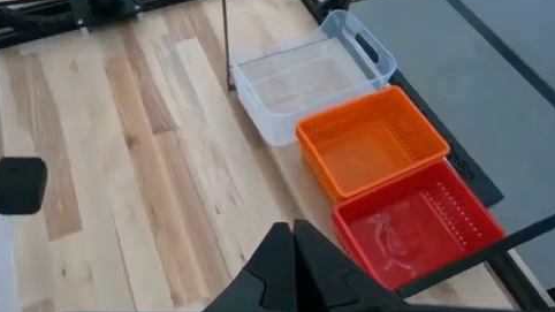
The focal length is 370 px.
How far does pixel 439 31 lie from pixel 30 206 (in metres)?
2.14

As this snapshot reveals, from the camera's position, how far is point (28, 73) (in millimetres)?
640

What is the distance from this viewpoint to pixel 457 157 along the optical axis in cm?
93.5

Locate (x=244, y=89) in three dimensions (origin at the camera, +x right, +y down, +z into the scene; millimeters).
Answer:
(-48, -95, 541)

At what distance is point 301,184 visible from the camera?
50.5 cm

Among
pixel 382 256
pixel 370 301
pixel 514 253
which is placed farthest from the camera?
pixel 514 253

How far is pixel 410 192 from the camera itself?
19.03 inches

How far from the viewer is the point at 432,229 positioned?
1.522 ft

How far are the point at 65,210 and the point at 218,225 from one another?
221 millimetres

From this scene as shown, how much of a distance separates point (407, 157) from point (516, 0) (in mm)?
2237

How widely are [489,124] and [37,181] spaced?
182.6 cm

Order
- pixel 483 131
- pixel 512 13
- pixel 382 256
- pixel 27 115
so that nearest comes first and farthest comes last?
pixel 382 256
pixel 27 115
pixel 483 131
pixel 512 13

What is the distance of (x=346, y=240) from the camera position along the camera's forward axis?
0.41 m

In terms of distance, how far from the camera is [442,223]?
1.535 ft

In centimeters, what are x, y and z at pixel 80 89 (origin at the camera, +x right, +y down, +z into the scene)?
(-34.1, -11.5, 62.7)

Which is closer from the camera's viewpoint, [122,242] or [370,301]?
[370,301]

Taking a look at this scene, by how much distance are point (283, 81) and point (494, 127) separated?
1471 millimetres

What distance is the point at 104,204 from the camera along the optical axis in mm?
519

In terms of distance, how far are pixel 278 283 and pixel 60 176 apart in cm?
57.1

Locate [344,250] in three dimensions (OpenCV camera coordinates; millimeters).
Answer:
(81, 115, 457)

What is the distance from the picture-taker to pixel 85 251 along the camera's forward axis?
18.92 inches

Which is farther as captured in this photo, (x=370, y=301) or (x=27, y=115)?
(x=27, y=115)
